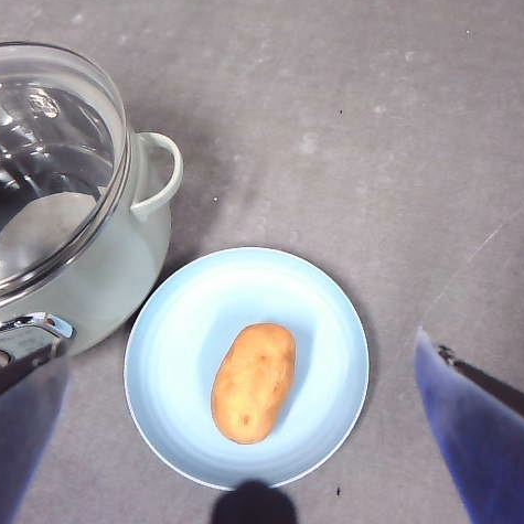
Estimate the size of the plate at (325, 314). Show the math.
Physical span ≈ 20.0 cm
Edge pixels: (123, 375), (369, 359)
Span in the image = √((369 − 123)² + (375 − 359)²) = 247 px
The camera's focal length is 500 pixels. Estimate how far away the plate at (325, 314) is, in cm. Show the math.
Distance = focal length × physical span / span in the image = 500 × 20.0 / 247 = 40.5 cm
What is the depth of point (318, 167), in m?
0.512
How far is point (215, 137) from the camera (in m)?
0.545
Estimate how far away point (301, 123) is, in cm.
54.0
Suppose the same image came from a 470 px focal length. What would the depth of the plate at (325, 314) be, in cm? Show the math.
Distance = focal length × physical span / span in the image = 470 × 20.0 / 247 = 38.1 cm
